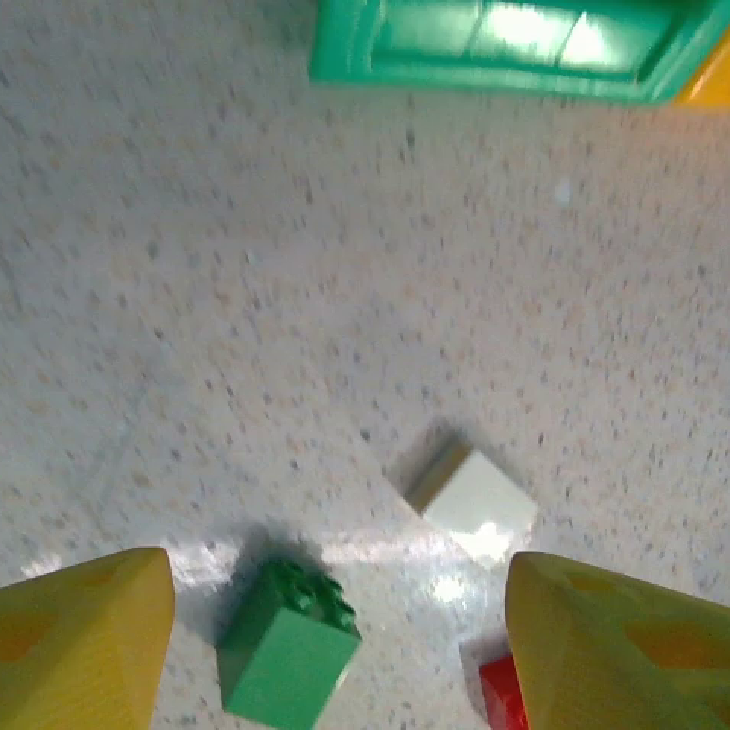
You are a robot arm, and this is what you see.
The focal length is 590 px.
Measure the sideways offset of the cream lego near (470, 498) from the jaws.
right 4.8cm
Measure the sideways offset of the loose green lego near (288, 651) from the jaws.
left 1.6cm
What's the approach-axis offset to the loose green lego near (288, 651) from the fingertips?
5.7cm
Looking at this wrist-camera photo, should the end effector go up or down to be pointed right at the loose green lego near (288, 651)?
down
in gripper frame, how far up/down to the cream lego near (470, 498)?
down 6.7cm
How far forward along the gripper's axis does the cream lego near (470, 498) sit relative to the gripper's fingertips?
10.2cm
